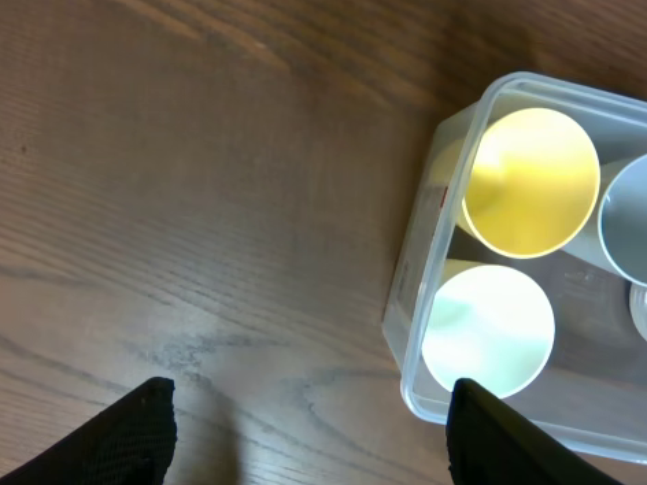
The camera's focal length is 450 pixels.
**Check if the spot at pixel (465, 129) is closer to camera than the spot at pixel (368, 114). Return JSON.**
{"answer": true}

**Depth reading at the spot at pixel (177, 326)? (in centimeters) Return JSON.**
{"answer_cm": 32}

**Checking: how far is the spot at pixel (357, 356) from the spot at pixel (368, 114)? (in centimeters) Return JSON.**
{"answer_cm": 18}

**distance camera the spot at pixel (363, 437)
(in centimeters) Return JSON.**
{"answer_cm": 35}

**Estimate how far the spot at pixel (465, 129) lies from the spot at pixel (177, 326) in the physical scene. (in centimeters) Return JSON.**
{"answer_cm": 23}

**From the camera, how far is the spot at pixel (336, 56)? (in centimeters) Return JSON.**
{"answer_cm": 30}

